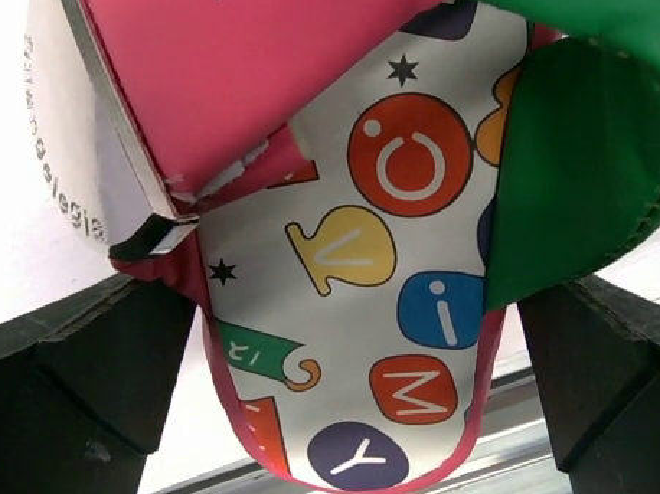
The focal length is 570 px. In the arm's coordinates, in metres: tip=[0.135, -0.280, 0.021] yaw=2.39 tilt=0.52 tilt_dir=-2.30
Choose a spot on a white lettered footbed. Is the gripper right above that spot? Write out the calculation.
White lettered footbed: pixel (352, 347)
Going straight down, the gripper lands at: (355, 252)
Gap right in the picture ~ 0.000 m
Gap up in the picture ~ -0.015 m
Picture right, in the arm's axes = (cos(yaw), sin(yaw)) = (cos(2.39), sin(2.39)) = (-0.731, 0.683)
Picture up, in the arm's axes = (-sin(yaw), cos(yaw)) = (-0.683, -0.731)
Move = gap right * picture right + gap up * picture up = 0.000 * (-0.731, 0.683) + (-0.015) * (-0.683, -0.731) = (0.010, 0.011) m
New position = tip + move = (0.135, -0.280) + (0.010, 0.011) = (0.145, -0.269) m
Length of the move = sqrt(0.010**2 + 0.011**2) = 0.015 m
Lined up (within 0.02 m)? 0.015 < 0.02, so yes
